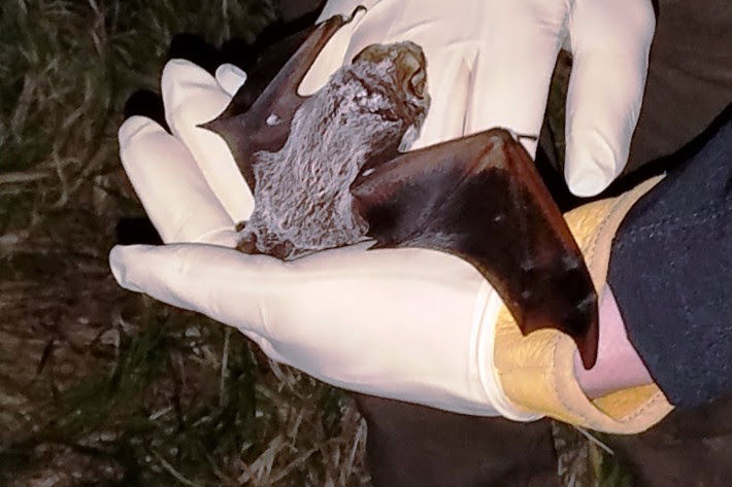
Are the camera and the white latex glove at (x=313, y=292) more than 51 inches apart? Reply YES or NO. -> NO
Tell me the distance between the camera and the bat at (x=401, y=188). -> 21.4 inches.
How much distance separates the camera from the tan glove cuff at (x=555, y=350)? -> Close to 19.5 inches.
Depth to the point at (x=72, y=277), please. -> I'd say 29.3 inches.
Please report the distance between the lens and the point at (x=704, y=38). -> I'd estimate 24.2 inches.
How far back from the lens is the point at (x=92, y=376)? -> The camera is 28.9 inches from the point at (x=92, y=376).
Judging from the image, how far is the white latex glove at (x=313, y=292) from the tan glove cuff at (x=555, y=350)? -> Around 3.7 inches.
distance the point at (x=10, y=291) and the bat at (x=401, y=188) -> That's roughly 10.7 inches.
